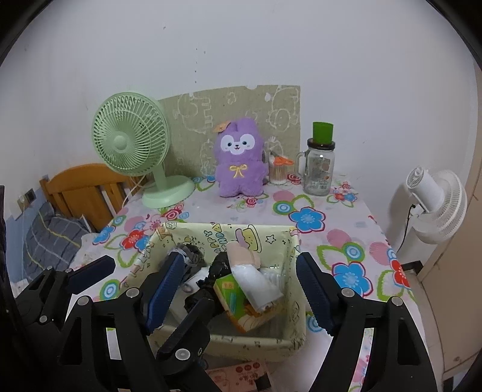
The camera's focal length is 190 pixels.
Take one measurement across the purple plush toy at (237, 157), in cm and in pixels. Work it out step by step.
Real size ≈ 12.2 cm
Edge pixels: (216, 159), (262, 156)
Apparent size = sqrt((262 - 216)^2 + (159 - 156)^2) = 46 px
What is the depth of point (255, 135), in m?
0.473
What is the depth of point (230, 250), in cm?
21.7
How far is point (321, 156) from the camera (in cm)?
40.1
